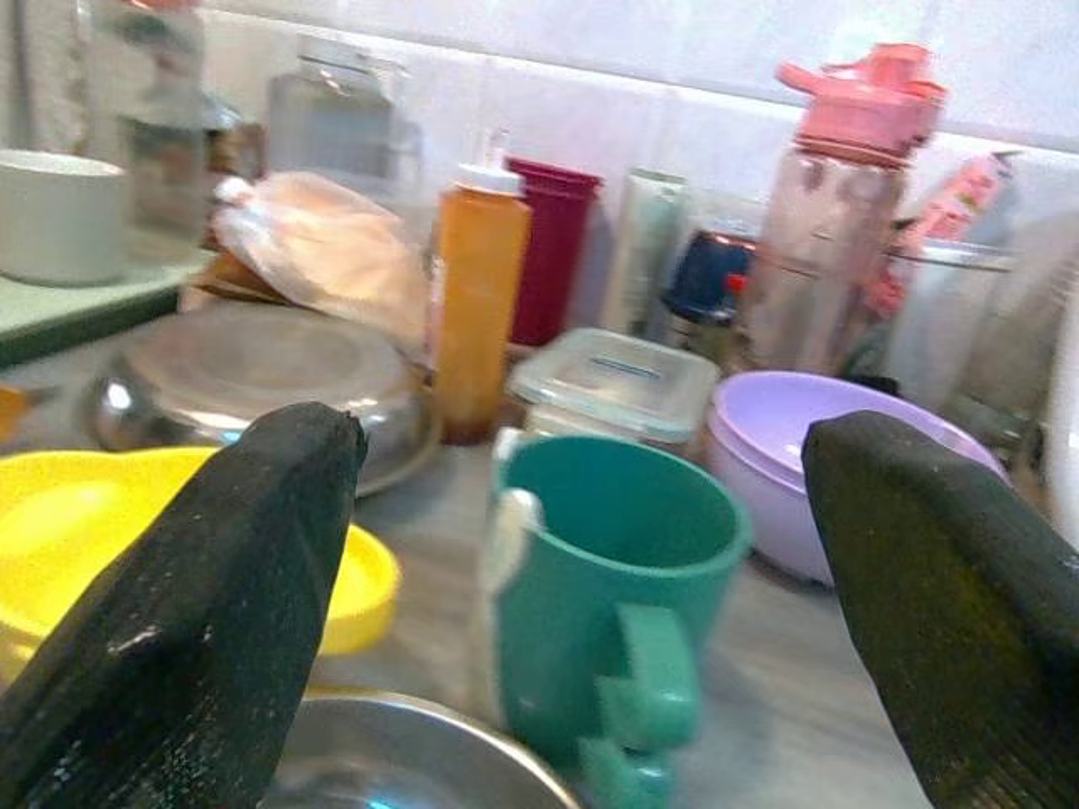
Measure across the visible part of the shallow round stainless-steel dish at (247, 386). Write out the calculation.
True size ≈ 16.7 cm
Opposite edges: (110, 362), (438, 421)
Apparent size = √((438 - 110)² + (421 - 362)²) = 333 px
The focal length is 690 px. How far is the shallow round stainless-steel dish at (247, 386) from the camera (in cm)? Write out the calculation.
Distance = focal length × true size / apparent size = 690 × 16.7 / 333 = 34.6 cm
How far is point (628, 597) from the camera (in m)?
0.185
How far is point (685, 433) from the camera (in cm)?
35.9
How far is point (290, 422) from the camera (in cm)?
8.5
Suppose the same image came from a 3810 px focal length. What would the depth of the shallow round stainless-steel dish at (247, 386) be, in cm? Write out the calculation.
Distance = focal length × true size / apparent size = 3810 × 16.7 / 333 = 191.1 cm
